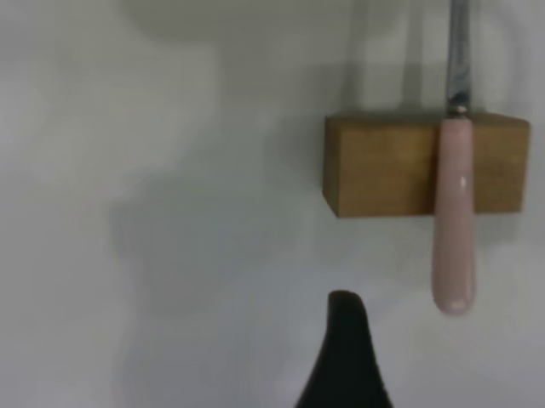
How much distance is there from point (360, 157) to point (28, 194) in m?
0.127

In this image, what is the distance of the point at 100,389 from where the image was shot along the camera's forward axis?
22.8 cm

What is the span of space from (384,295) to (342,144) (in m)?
0.084

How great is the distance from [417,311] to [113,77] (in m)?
0.158

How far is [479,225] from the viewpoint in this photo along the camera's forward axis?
22.1 cm

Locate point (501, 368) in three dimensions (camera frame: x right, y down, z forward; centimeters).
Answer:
(10.3, 7.3, 24.2)

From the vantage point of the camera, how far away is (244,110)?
0.199m

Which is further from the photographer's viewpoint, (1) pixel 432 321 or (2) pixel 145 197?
(1) pixel 432 321

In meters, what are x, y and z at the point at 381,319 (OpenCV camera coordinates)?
(0.045, 0.048, 0.230)

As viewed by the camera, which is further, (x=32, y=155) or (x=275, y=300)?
(x=275, y=300)

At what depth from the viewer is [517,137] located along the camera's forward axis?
17.0cm

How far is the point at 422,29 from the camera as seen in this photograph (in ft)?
0.643

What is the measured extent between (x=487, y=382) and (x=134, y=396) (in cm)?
16.0

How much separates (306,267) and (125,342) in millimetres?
83

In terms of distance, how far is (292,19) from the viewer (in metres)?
0.192

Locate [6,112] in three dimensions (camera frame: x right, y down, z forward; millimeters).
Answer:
(-99, -36, 193)

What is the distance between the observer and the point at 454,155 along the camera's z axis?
16.3 centimetres

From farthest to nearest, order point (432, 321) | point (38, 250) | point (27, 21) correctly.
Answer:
point (432, 321)
point (38, 250)
point (27, 21)

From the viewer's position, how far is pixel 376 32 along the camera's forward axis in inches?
7.70

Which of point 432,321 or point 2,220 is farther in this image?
point 432,321

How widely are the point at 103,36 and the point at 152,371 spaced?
5.43 inches

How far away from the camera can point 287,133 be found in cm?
20.3

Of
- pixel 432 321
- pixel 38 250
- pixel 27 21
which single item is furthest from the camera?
pixel 432 321
